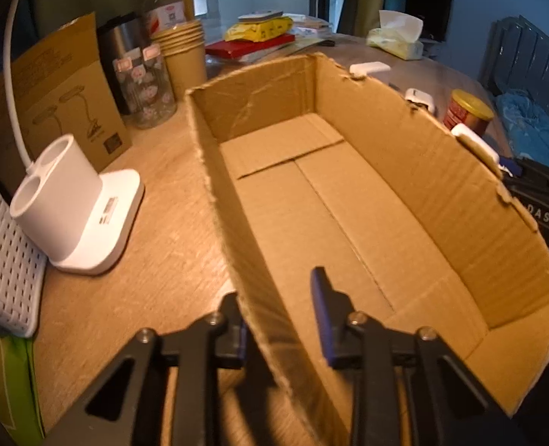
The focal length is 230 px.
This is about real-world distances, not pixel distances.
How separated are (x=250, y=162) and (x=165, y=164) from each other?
87mm

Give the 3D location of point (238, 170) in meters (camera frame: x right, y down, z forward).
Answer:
(-0.030, -0.043, 0.186)

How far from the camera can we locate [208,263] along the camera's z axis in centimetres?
14.1

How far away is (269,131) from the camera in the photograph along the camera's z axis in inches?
8.12

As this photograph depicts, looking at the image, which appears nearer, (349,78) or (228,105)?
(349,78)

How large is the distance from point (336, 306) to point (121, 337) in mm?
132

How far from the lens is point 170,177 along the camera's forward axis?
0.189 meters

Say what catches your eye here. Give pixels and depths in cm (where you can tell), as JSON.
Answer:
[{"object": "bottle", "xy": [475, 146], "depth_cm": 8.4}, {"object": "brown carton", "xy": [57, 93]}, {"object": "white basket", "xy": [4, 252]}, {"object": "open cardboard box", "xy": [361, 214], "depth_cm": 15.7}, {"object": "glass jar", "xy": [145, 85]}]

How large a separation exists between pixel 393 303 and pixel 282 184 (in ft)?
0.383

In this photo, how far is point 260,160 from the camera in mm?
190

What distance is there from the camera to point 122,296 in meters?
0.128

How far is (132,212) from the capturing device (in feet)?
0.528

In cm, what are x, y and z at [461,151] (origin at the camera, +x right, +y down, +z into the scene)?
(10.3, -3.9, 9.3)

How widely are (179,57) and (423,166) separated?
29.5 cm

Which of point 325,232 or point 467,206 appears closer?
point 467,206

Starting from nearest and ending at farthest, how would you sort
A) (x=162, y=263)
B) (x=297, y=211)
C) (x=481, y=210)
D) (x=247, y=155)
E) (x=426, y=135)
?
(x=481, y=210) < (x=426, y=135) < (x=162, y=263) < (x=297, y=211) < (x=247, y=155)

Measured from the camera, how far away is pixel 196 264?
0.463 ft

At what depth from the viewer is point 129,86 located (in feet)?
0.635
